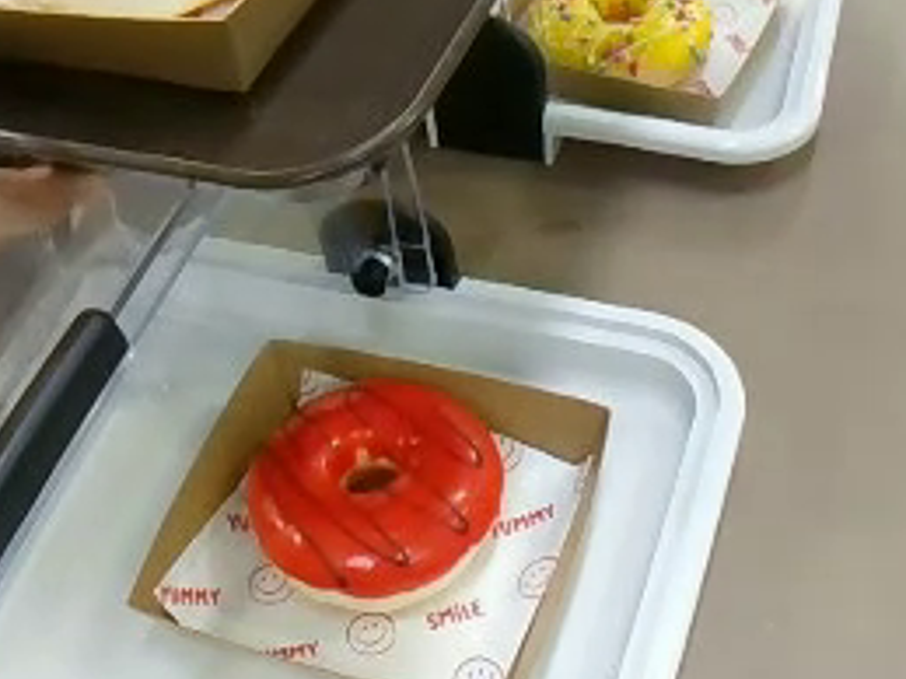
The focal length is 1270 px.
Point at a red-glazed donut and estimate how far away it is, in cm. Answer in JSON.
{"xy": [376, 491], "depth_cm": 45.5}
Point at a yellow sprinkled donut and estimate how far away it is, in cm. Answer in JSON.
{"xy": [610, 19], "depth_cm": 62.3}
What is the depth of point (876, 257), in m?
0.549
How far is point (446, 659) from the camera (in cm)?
43.6
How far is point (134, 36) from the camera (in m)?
0.291
